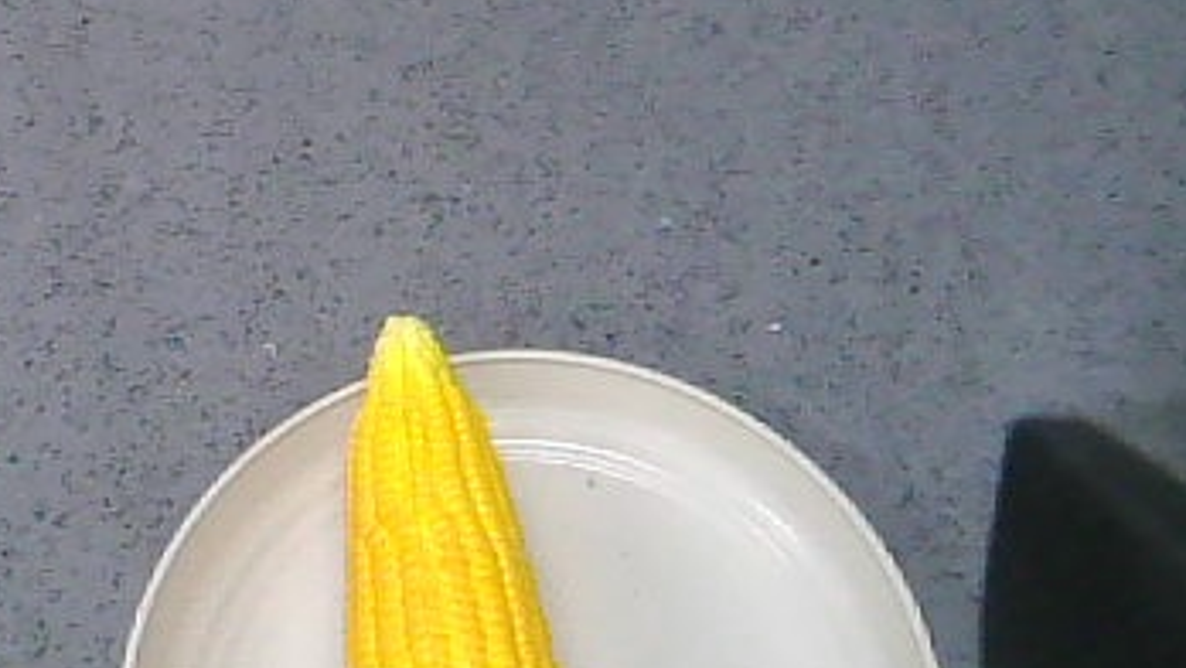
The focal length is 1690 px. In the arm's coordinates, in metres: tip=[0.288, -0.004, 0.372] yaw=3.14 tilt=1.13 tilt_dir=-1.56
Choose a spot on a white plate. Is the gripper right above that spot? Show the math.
White plate: pixel (737, 625)
Going straight down, the gripper lands: below the picture
Gap right in the picture ≈ 0.071 m
Gap up in the picture ≈ 0.143 m
Picture right, in the arm's axes = (cos(yaw), sin(yaw)) = (cos(3.14), sin(3.14)) = (-1.000, 0.002)
Picture up, in the arm's axes = (-sin(yaw), cos(yaw)) = (-0.002, -1.000)
Move = gap right × picture right + gap up × picture up = 0.071 × (-1.000, 0.002) + 0.143 × (-0.002, -1.000) = (-0.071, -0.143) m
Target = tip + move = (0.288, -0.004) + (-0.071, -0.143) = (0.217, -0.147) m
Length of the move = √((-0.071)² + (-0.143)²) = 0.160 m
Lined up (within 0.02 m)? 0.160 ≥ 0.02, so no
